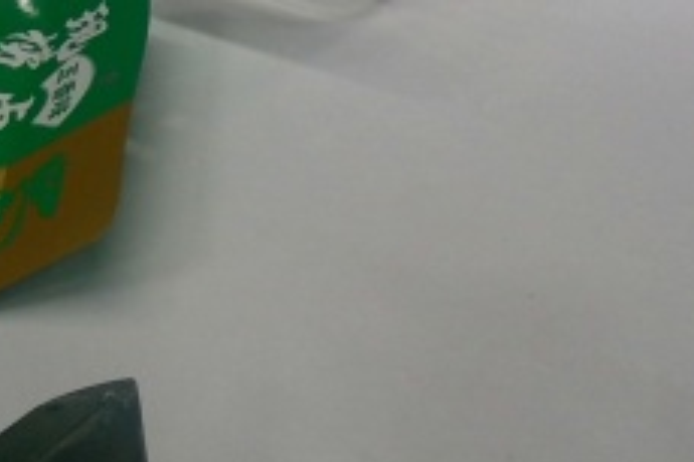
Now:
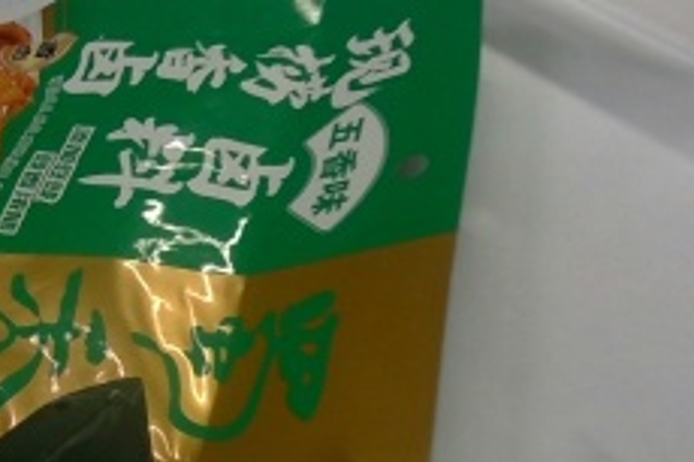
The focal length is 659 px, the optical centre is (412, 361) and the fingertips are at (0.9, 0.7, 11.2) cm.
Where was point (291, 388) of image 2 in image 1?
[40, 207]
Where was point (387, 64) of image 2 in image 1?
[92, 29]
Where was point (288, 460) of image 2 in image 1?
[41, 239]
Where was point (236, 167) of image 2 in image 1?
out of view
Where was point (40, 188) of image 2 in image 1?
out of view
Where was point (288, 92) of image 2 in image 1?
[25, 59]
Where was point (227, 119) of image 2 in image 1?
out of view
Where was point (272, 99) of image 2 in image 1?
[14, 65]
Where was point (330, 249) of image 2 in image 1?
[60, 134]
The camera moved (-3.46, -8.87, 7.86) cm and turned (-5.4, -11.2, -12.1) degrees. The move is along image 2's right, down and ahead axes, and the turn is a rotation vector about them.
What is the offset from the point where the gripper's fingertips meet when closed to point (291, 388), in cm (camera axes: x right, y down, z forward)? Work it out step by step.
Same point in image 1: (40, 207)
Lens distortion: small
With the camera's turn undone = (40, 207) rotated by (5.4, 11.2, 12.1) degrees = (229, 97)
Shift in y = 97 − 388 = -291 px
Pixels from centre = 97 − 361 = -264 px
Depth = (focal length × move down − pixels from centre × move ahead) / shift = (659 × (-8.87) − (-264) × 7.86) / (-291) = (-5845.33 − (-2075.04)) / (-291) = -3770.29 / (-291) = 13.0 cm
Right of the camera = (x − centre x) × depth / focal length = (291 − 412) × 13.0 / 659 = -2.4 cm
Down from the camera = (y − centre y) × depth / focal length = (388 − 361) × 13.0 / 659 = 0.5 cm
Offset = (right, down, depth) − fingertips = (-2.4, 0.5, 13.0) − (0.9, 0.7, 11.2) = (-3.3, -0.2, 1.8) cm
Between the fingers? no
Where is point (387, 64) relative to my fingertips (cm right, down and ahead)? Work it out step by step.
Same point in image 1: (92, 29)
Lens distortion: small
With the camera's turn undone = (92, 29) rotated by (5.4, 11.2, 12.1) degrees = (305, -76)
Shift in y = -76 − 64 = -140 px
Pixels from centre = -76 − 361 = -437 px
Depth = (focal length × move down − pixels from centre × move ahead) / shift = (659 × (-8.87) − (-437) × 7.86) / (-140) = (-5845.33 − (-3434.82)) / (-140) = -2410.51 / (-140) = 17.2 cm
Right of the camera = (x − centre x) × depth / focal length = (387 − 412) × 17.2 / 659 = -0.7 cm
Down from the camera = (y − centre y) × depth / focal length = (64 − 361) × 17.2 / 659 = -7.8 cm
Offset = (right, down, depth) − fingertips = (-0.7, -7.8, 17.2) − (0.9, 0.7, 11.2) = (-1.6, -8.5, 6.0) cm
Between the fingers? no
